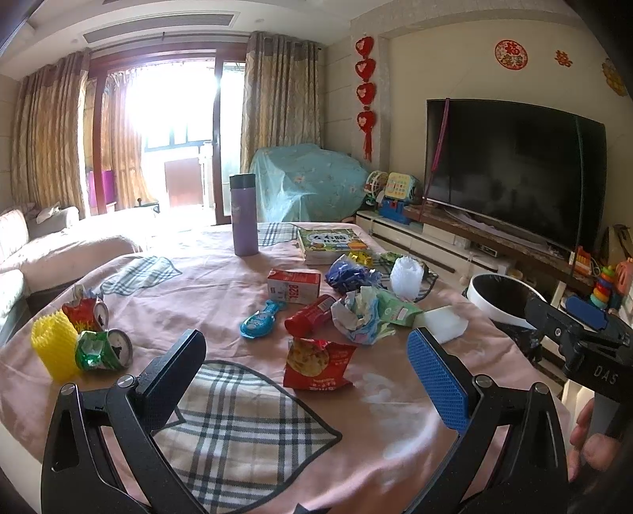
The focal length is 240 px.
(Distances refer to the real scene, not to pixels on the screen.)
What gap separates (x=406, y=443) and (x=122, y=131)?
13.279 feet

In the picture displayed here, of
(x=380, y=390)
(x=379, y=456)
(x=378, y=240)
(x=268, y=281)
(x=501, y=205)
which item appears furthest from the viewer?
(x=378, y=240)

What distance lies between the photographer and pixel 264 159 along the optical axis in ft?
6.968

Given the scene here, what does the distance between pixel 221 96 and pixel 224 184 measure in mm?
1012

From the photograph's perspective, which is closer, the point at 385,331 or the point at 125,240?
the point at 385,331

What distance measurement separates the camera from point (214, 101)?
201.7cm

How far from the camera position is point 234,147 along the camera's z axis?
2292mm

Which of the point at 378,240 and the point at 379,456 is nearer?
the point at 379,456

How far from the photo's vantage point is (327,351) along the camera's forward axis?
0.828 ft

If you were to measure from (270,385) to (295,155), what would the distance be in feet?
6.995

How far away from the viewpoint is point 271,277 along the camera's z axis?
394mm

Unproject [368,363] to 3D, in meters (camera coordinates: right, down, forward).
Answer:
(0.079, 0.129, 0.277)

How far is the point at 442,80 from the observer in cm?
119.2

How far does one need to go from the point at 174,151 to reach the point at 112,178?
3.470 feet

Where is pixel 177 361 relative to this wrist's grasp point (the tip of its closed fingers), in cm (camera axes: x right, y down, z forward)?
(-4.9, 0.4, -5.2)

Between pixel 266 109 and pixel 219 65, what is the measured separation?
0.774 m

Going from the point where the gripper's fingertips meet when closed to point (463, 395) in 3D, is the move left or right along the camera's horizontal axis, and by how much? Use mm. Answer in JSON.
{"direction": "right", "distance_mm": 52}

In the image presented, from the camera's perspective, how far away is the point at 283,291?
1.303ft

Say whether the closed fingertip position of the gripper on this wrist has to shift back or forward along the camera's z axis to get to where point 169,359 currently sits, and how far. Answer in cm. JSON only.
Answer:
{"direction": "back", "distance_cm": 5.3}

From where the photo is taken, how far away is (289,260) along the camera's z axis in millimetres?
556

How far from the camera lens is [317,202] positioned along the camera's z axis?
1.761 metres

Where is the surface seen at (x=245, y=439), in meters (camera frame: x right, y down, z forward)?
(-0.055, 0.169, 0.180)

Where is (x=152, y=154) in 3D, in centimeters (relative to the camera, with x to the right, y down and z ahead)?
(-228.4, -158.9, 291.3)

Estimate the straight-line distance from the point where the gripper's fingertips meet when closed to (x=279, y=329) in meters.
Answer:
0.221

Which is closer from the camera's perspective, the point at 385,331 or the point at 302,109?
the point at 385,331

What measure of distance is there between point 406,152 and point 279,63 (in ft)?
5.515

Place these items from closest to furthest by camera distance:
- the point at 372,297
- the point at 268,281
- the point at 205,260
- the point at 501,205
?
the point at 372,297, the point at 268,281, the point at 205,260, the point at 501,205
